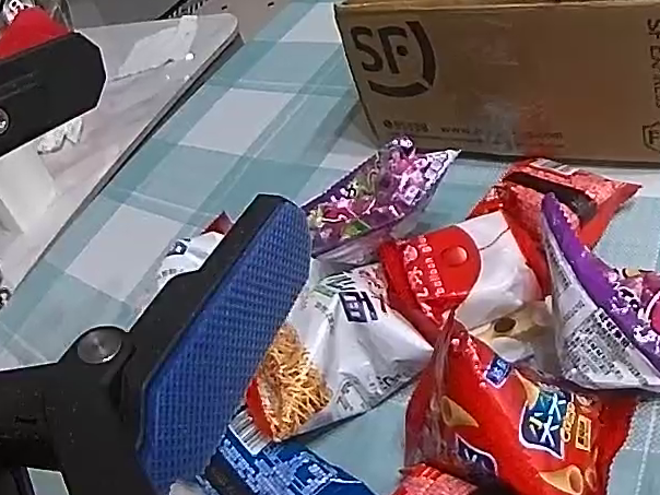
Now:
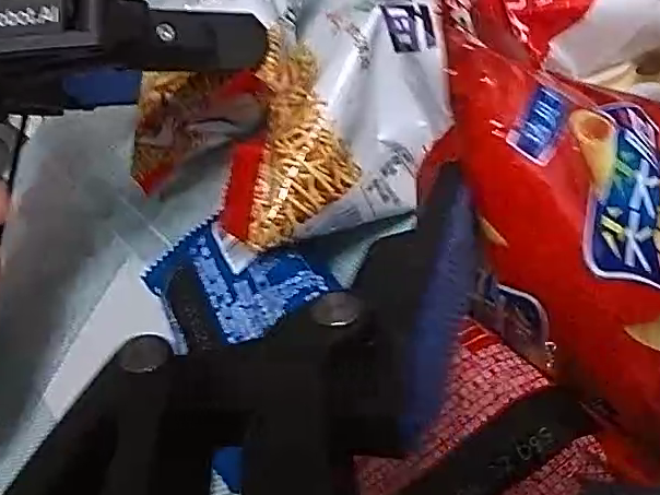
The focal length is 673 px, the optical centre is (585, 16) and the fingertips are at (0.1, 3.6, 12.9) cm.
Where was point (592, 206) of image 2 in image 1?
[524, 411]
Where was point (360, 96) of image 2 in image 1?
[329, 348]
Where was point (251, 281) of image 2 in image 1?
[267, 459]
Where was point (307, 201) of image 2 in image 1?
[305, 411]
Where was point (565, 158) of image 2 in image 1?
[512, 386]
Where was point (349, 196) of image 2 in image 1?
[327, 407]
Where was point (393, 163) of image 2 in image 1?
[347, 386]
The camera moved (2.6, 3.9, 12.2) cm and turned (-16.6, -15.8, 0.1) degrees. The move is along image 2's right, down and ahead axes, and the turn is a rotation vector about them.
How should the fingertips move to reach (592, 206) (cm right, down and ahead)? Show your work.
Same point in image 1: (524, 411)
Lens distortion: too large to triangulate
Estimated depth ≈ 10.9 cm
Right of the camera = (x - centre x) × depth / focal length = (592 - 585) × 10.9 / 673 = 0.1 cm
Down from the camera = (y - centre y) × depth / focal length = (206 - 16) × 10.9 / 673 = 3.1 cm
Offset = (right, down, depth) - fingertips = (0.1, 3.1, 10.9) - (0.1, 3.6, 12.9) = (0.0, -0.5, -2.0) cm
Between the fingers? yes
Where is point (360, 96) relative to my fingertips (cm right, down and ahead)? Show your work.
Same point in image 1: (329, 348)
Lens distortion: too large to triangulate
Estimated depth ≈ 16.8 cm
Right of the camera ≈ -5.9 cm
Down from the camera ≈ 2.1 cm
Offset = (right, down, depth) - fingertips = (-5.9, 2.1, 16.8) - (0.1, 3.6, 12.9) = (-6.0, -1.5, 3.9) cm
Between the fingers? no
